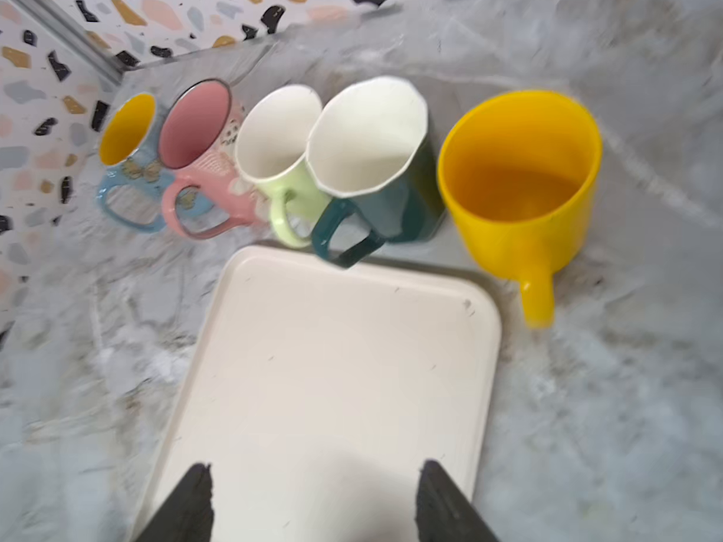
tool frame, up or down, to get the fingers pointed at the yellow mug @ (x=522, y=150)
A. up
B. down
A.
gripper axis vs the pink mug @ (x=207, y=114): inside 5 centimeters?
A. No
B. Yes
A.
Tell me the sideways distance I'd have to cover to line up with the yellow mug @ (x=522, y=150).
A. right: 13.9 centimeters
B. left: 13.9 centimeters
A.
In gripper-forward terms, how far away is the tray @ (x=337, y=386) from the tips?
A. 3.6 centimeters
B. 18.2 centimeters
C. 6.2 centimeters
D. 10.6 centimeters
B.
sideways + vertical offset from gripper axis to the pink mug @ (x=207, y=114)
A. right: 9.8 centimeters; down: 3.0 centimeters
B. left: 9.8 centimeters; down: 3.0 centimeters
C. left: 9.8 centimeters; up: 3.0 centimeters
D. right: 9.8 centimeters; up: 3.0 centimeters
C.
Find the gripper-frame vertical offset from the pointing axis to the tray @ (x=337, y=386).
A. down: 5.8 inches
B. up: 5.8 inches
A.
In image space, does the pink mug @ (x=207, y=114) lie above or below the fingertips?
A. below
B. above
B.
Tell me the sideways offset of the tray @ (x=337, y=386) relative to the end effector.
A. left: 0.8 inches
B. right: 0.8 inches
B.
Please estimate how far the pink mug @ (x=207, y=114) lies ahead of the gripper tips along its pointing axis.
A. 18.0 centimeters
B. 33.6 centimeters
B.
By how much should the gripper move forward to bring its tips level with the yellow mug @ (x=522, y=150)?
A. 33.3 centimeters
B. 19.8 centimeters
B.
